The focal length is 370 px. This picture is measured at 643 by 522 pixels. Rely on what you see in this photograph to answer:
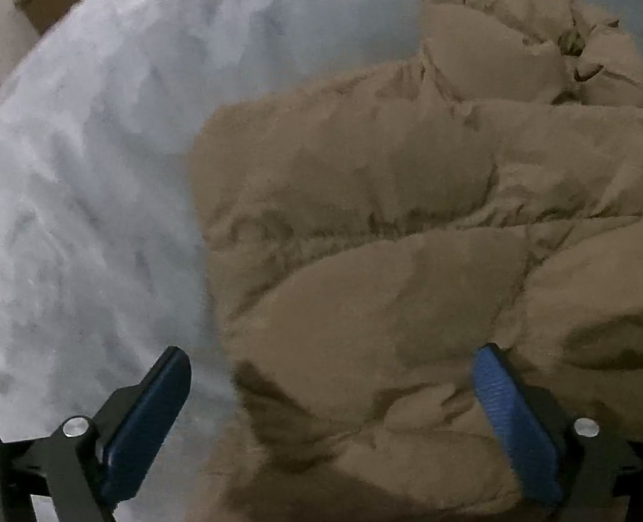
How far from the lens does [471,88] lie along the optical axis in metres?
0.188

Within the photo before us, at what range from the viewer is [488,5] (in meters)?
0.216

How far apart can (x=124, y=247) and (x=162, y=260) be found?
1.28 inches

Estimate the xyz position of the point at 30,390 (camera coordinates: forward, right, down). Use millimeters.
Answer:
(186, -196, 89)

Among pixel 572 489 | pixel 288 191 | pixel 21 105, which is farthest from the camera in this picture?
pixel 21 105

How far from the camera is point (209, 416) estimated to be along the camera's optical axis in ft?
0.561

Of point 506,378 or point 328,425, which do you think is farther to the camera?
point 328,425

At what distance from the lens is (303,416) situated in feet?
0.430

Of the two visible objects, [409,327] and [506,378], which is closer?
[506,378]

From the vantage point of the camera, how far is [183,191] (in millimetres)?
239

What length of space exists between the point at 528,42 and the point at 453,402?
0.197 m

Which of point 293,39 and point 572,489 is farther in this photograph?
point 293,39

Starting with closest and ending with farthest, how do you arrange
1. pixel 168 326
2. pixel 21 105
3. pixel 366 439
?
pixel 366 439 < pixel 168 326 < pixel 21 105

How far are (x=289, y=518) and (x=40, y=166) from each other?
370 millimetres

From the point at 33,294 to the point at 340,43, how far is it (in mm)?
321

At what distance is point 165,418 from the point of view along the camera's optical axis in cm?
9.1

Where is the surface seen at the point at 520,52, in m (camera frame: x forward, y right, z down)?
(0.166, 0.112, -0.117)

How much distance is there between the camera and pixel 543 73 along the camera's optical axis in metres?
0.166

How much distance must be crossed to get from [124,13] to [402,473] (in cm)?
66.6

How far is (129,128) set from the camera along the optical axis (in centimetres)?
28.0

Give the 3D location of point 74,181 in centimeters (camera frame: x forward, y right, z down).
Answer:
(26.2, -20.8, -6.5)

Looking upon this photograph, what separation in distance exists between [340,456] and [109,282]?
6.95 inches

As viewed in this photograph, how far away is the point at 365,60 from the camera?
10.66 inches
